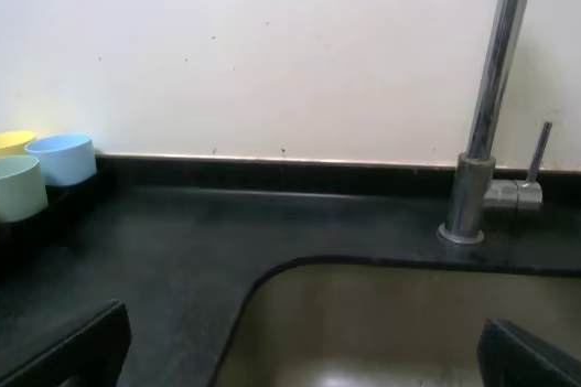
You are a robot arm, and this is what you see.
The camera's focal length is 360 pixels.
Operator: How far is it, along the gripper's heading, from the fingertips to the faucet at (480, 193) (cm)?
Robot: ~26.5 cm.
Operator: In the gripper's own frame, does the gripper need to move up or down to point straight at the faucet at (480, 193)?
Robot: Down.
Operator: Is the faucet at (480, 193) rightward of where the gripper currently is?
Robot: Yes.
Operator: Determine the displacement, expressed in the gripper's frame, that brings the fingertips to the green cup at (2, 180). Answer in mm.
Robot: Left by 319 mm; down by 81 mm; forward by 264 mm.
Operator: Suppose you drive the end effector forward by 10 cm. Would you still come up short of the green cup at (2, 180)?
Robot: Yes.
